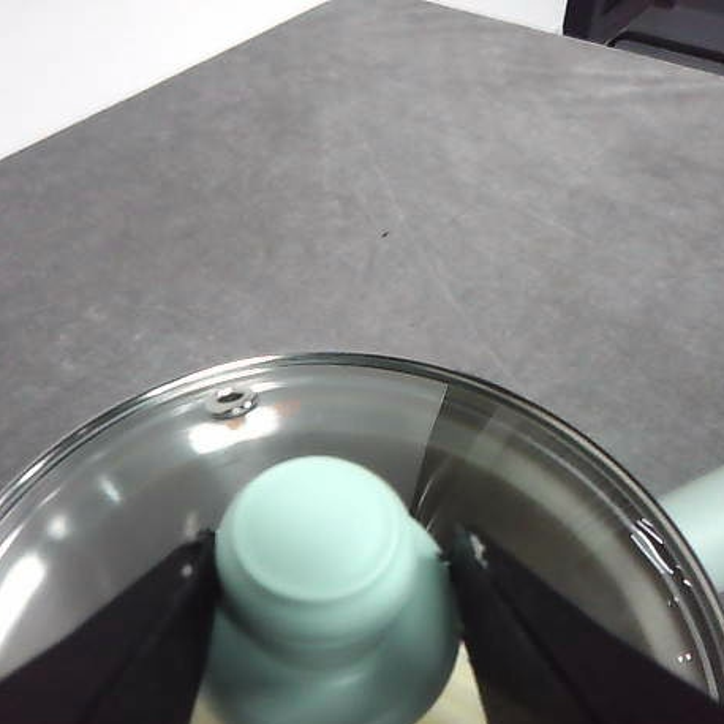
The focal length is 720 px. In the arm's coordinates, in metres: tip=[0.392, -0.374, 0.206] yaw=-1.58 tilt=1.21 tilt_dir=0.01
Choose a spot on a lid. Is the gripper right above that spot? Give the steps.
Lid: at (147, 475)
Spot straight below the gripper: (343, 552)
Gap right in the image ≈ -0.047 m
Gap up in the image ≈ 0.041 m
Image right, in the arm's axes = (cos(yaw), sin(yaw)) = (cos(-1.58), sin(-1.58)) = (-0.009, -1.000)
Image up, in the arm's axes = (-sin(yaw), cos(yaw)) = (1.000, -0.009)
Move = gap right * image right + gap up * image up = -0.047 * (-0.009, -1.000) + 0.041 * (1.000, -0.009) = (0.041, 0.047) m
New position = tip + move = (0.392, -0.374) + (0.041, 0.047) = (0.433, -0.327) m
Length of the move = sqrt(0.041^2 + 0.047^2) = 0.062 m
Lined up (within 0.02 m)? 0.062 >= 0.02, so no
